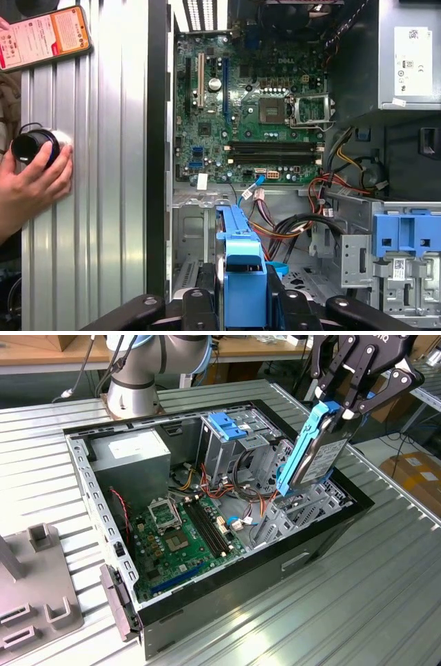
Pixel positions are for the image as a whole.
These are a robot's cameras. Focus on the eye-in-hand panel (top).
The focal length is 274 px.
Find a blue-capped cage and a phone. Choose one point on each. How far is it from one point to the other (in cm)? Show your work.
Blue-capped cage: pixel (406, 238), depth ≈ 30.3 cm
Phone: pixel (45, 38), depth ≈ 45.9 cm
Difference across the image ≈ 59.0 cm
Depth difference = 45.9 − 30.3 = 15.6 cm
Total distance = √(difference across the image² + depth difference²) = √(59.0² + 15.6²) = 61.0 cm
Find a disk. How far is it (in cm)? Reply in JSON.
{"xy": [241, 255], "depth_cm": 13.1}
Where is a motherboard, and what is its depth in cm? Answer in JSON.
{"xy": [255, 117], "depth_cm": 45.1}
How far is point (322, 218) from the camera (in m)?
0.381
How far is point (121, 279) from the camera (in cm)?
46.9
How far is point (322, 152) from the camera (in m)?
0.447
